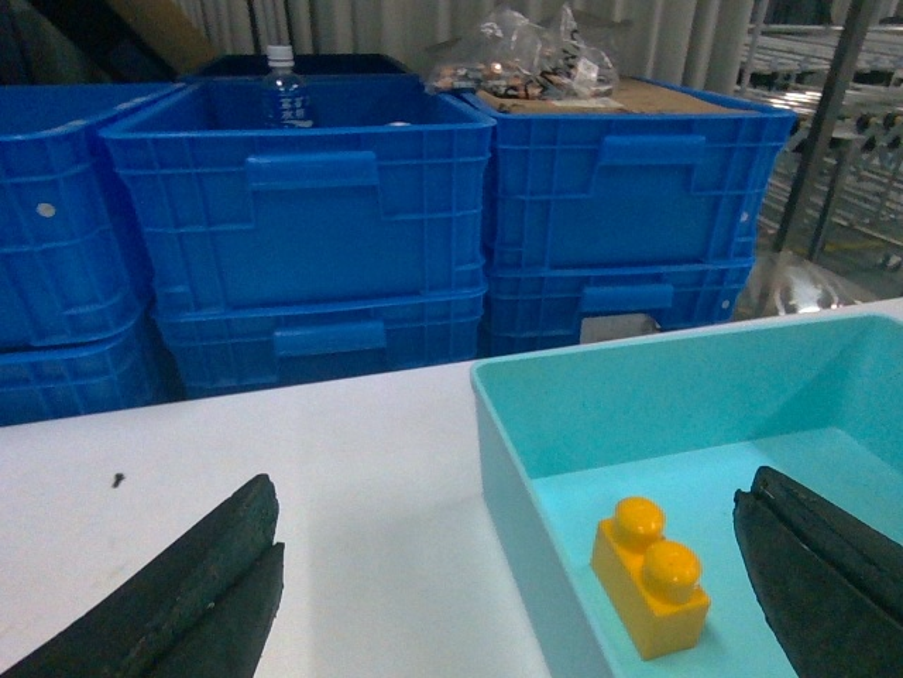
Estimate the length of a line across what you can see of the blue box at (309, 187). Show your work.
Real span ~ 29.3 cm
Edges: (134, 202), (483, 174)
Span in pixels = sqrt((483 - 134)**2 + (202 - 174)**2) = 350 px
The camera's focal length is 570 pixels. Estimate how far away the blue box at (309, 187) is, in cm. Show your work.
Distance = focal length * real span / span in pixels = 570 * 29.3 / 350 = 47.7 cm
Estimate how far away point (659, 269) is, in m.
0.632
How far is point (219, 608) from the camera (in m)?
0.079
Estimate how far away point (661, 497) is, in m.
0.387
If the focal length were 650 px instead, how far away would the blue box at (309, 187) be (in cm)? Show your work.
Distance = focal length * real span / span in pixels = 650 * 29.3 / 350 = 54.4 cm
